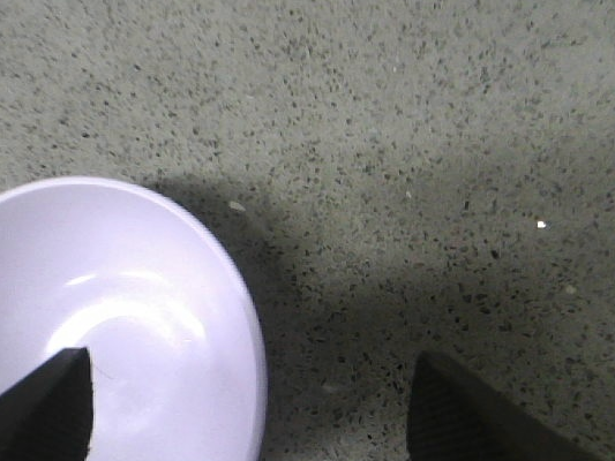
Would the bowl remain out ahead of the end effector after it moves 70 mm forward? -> yes
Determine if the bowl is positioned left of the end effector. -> yes
